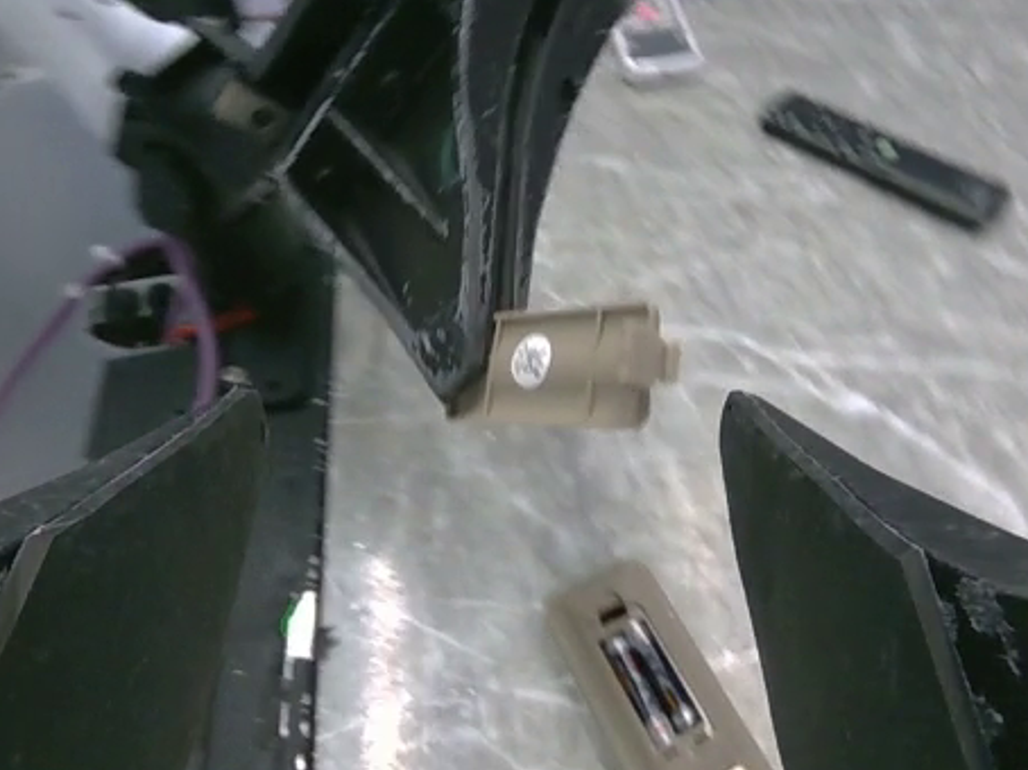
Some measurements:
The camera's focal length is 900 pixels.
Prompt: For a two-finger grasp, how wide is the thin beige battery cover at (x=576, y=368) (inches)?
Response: 0.9 in

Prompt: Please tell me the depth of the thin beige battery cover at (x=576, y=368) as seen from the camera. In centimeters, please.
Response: 17.3 cm

